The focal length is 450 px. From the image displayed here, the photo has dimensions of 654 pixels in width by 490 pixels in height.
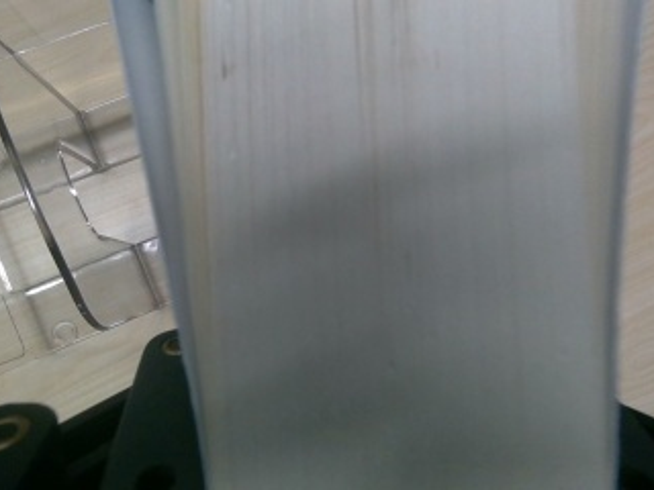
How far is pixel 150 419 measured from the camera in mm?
66

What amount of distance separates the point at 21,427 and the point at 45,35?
12.27 inches

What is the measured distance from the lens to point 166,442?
0.203 ft

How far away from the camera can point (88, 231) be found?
0.927 ft

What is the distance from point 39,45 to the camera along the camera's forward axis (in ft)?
0.918

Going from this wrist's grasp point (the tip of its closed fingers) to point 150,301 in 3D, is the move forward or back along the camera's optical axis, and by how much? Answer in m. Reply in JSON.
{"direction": "forward", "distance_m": 0.174}

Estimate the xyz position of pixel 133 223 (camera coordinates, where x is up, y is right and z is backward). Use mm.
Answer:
(14, -130, -288)

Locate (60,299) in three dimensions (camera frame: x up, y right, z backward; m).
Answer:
(-0.036, -0.176, -0.278)

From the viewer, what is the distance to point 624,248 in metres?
0.353

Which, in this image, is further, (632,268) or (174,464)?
(632,268)

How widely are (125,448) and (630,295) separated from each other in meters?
0.388

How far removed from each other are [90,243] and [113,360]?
0.259 ft

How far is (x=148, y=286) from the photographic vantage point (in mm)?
288

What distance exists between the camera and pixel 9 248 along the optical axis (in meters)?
0.273

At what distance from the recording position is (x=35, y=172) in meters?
0.277

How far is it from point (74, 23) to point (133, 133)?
3.33 inches

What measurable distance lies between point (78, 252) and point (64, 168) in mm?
57

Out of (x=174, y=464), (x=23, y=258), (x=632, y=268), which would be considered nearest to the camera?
(x=174, y=464)

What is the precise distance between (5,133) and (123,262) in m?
0.134

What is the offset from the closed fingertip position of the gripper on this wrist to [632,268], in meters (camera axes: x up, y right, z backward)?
(-0.010, 0.230, -0.239)

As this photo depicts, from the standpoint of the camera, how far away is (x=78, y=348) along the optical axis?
279 millimetres

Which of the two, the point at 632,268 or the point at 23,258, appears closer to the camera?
the point at 23,258

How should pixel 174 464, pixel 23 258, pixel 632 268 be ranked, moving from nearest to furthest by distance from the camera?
1. pixel 174 464
2. pixel 23 258
3. pixel 632 268

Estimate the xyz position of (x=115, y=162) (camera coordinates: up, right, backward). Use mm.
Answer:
(56, -142, -287)

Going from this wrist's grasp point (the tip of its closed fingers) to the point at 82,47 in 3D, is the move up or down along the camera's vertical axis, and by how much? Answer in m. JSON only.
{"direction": "up", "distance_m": 0.141}

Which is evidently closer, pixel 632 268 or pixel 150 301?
pixel 150 301

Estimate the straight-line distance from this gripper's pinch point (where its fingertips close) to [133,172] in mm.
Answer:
226
